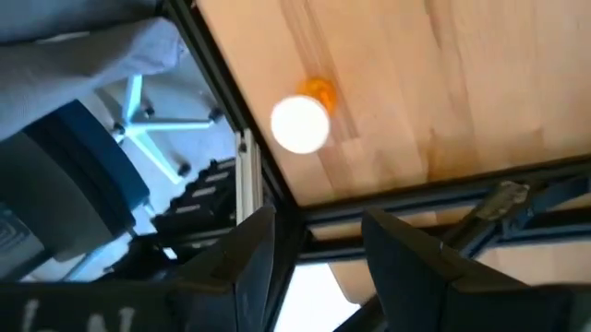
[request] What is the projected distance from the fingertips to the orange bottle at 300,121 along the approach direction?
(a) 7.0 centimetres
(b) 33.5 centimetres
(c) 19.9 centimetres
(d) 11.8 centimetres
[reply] d
